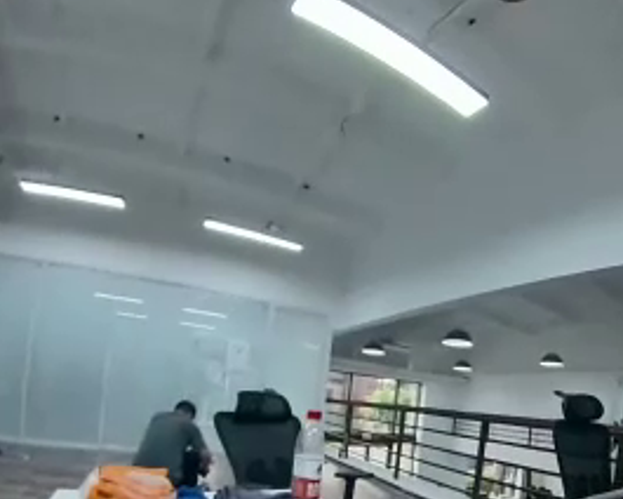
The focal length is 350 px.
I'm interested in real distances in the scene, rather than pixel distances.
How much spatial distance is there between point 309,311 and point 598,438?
4695mm

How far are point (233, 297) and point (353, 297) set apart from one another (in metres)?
1.813

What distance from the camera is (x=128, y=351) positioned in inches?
181.04

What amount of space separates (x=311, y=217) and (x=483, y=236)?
9.006ft

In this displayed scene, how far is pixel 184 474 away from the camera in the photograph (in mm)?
2392

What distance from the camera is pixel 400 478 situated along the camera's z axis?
3.338 meters

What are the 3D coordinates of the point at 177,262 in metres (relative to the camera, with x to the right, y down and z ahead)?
(-1.915, 0.120, 5.291)

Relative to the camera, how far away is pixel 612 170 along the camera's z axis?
2.288m

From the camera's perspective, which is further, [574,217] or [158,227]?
[158,227]

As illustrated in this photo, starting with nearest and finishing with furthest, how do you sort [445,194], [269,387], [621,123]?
[621,123]
[445,194]
[269,387]

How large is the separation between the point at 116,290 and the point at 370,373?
3.988 metres

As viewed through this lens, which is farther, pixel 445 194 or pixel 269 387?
pixel 269 387

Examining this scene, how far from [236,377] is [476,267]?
3596mm

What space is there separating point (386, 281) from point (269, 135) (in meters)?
2.320

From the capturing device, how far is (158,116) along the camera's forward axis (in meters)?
4.155

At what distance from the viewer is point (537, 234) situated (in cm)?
277.7

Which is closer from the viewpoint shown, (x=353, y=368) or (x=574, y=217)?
(x=574, y=217)

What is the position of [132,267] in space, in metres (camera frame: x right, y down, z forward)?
(-2.482, 0.131, 5.050)

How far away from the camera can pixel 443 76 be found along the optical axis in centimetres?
201.6

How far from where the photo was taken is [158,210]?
17.890 ft

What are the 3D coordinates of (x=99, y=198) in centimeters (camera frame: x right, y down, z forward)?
(-234.9, -67.4, 407.3)

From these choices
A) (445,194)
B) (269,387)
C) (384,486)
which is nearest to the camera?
(384,486)

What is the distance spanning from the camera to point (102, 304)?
470.8 cm
